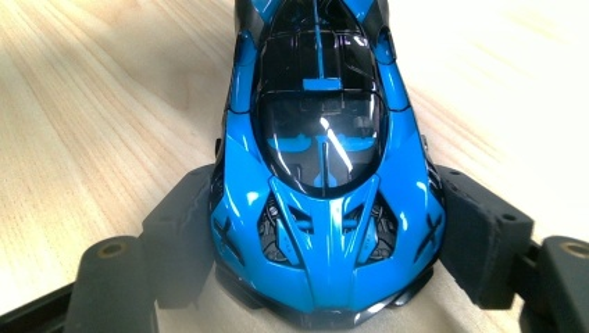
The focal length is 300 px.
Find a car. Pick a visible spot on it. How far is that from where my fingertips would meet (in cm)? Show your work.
Where the fingertips would meet: at (317, 183), depth ≈ 11.2 cm
Car: at (328, 215), depth ≈ 7.2 cm
Forward = object depth - fingertip depth = 7.2 - 11.2 = -4.0 cm
Right of the fingertips ≈ -0.1 cm
Down from the fingertips ≈ 0.5 cm
Distance = √(forward² + right² + down²) = √((-4.0)² + (-0.1)² + 0.5²) = 4.0 cm
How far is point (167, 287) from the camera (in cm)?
6.7
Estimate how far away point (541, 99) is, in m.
0.134
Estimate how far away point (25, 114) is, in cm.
13.3
